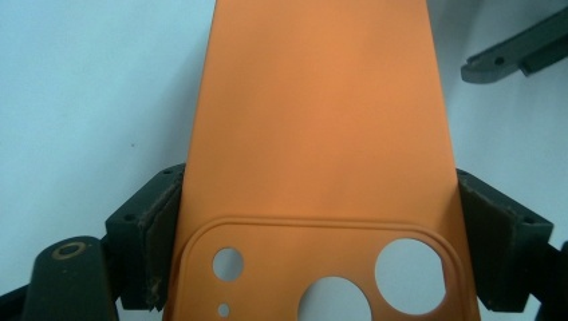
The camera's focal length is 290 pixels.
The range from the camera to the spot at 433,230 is 0.07 m.
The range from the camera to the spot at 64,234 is 0.14 m.
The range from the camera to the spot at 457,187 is 0.07 m.
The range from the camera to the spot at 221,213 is 0.07 m.
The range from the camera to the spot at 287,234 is 0.07 m.
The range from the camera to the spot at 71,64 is 0.16 m.
